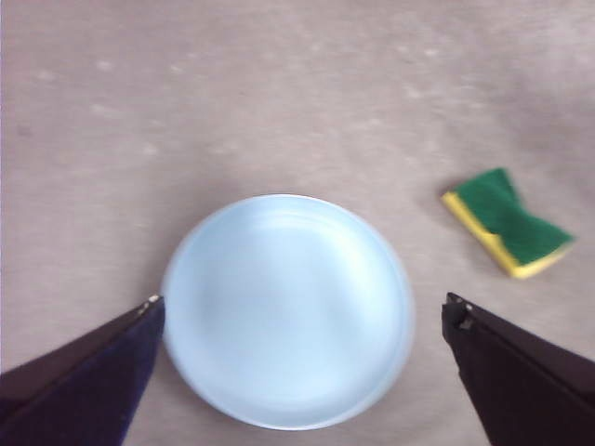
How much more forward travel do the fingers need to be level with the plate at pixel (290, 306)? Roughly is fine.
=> Still 20 centimetres.
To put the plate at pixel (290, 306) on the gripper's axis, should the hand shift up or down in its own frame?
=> In the gripper's frame, pointing straight at the plate at pixel (290, 306) requires the gripper to move down.
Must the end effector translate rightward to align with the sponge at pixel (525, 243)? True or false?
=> true
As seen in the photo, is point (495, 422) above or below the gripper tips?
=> In the photo, point (495, 422) is below the gripper tips.
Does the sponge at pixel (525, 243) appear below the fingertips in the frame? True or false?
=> False.
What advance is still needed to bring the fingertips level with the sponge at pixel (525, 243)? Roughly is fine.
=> Close to 25 centimetres.
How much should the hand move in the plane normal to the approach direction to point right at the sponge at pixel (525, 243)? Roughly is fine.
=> Move 20 centimetres to the right and 8 centimetres down.
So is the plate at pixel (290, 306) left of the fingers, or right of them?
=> Left, as far as I can tell.
